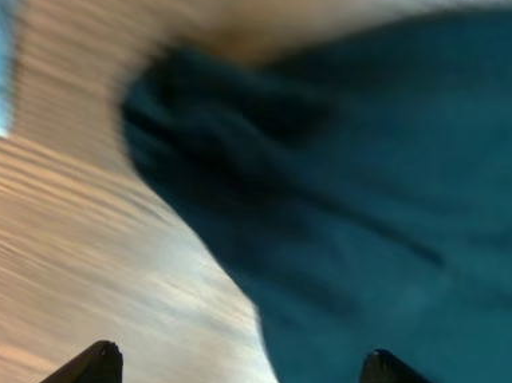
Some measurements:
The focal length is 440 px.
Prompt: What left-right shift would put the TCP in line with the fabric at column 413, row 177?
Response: Right: 3.3 inches.

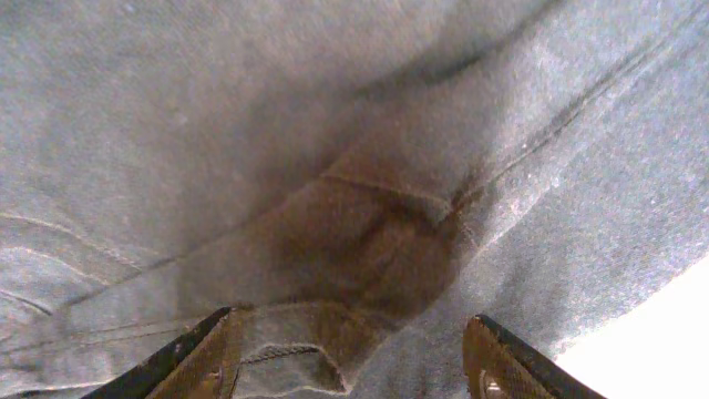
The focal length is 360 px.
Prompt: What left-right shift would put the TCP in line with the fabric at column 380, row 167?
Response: Right: 0.3 inches.

